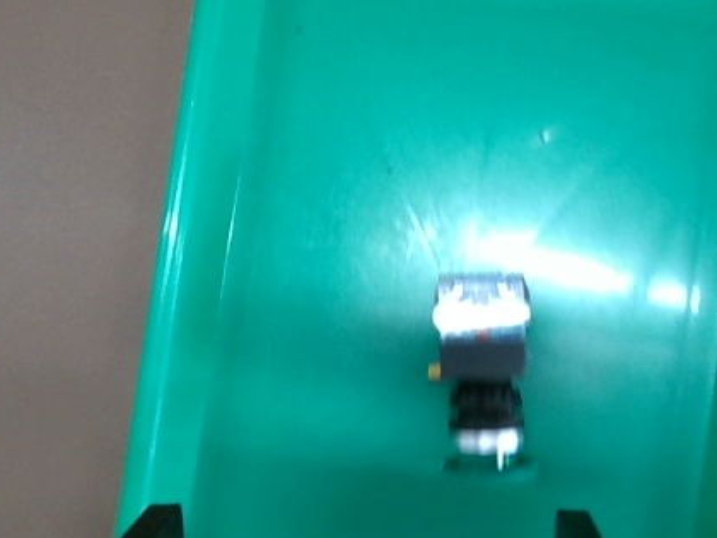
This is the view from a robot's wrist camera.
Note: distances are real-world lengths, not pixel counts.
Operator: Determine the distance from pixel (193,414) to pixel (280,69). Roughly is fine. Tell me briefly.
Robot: Just about 0.15 metres.
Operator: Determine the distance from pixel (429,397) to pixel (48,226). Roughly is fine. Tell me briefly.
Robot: Just about 0.19 metres.
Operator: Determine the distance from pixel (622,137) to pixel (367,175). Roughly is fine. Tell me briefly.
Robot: Just about 0.11 metres.
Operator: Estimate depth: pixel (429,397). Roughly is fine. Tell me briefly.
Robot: Roughly 0.28 metres.
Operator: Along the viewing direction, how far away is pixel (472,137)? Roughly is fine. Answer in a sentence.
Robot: The depth is 0.28 metres.
